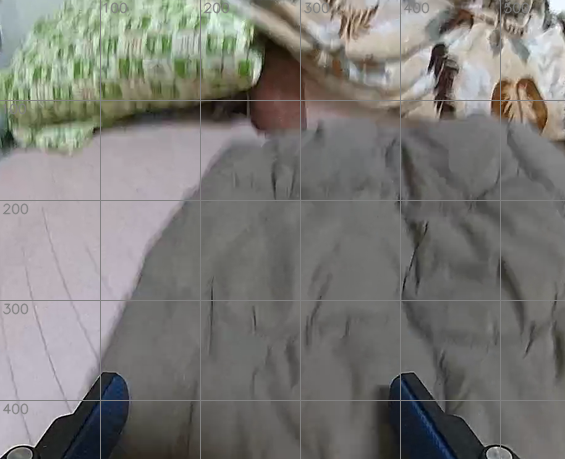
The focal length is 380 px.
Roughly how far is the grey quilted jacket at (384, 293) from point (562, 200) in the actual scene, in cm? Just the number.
13.5

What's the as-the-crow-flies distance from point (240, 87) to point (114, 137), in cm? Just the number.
23.8

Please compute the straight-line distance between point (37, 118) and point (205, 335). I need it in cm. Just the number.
65.0

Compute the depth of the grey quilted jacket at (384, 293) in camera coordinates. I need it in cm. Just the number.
16.0

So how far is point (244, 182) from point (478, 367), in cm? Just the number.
17.6

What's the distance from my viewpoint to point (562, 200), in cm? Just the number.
18.3

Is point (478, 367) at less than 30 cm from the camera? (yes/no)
yes

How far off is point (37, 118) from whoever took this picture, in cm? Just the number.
57.8

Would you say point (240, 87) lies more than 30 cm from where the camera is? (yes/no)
yes

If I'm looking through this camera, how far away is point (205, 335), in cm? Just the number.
15.1

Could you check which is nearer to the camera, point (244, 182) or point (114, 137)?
point (244, 182)

